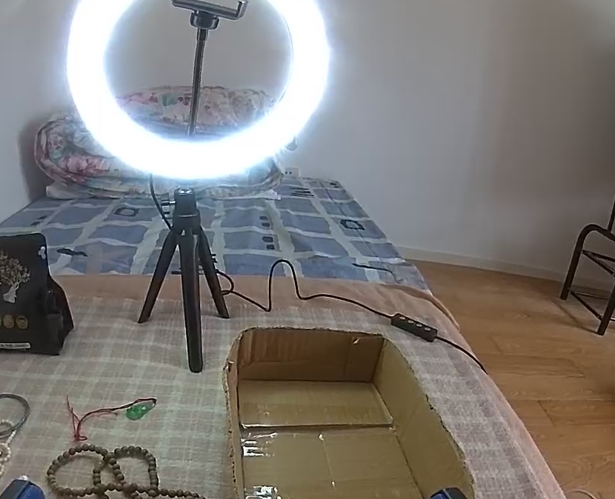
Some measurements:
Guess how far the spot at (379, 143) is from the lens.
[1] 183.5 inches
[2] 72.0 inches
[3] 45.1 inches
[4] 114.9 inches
[2]
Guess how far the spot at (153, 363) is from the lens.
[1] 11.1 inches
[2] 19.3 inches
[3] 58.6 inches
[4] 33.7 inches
[2]
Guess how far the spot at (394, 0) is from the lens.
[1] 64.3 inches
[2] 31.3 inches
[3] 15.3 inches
[1]
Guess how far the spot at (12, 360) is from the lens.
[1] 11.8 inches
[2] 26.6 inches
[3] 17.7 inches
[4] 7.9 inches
[3]
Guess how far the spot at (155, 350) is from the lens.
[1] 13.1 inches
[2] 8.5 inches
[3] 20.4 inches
[3]
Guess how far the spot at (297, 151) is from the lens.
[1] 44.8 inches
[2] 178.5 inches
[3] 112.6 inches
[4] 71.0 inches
[4]
